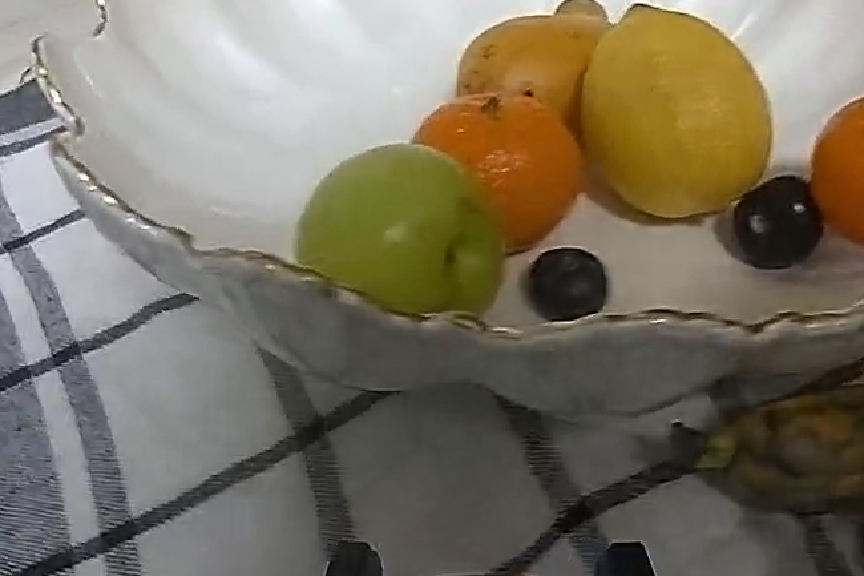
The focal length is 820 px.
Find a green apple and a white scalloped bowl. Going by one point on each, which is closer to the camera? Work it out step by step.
Green apple: at (398, 226), depth ≈ 17.0 cm
White scalloped bowl: at (301, 40), depth ≈ 28.6 cm
Compare the depths: 17.0 < 28.6
Closer to the camera: green apple
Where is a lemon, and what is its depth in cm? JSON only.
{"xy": [670, 100], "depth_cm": 20.7}
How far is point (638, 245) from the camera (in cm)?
23.3
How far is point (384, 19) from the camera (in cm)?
30.1
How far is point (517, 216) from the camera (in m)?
0.209
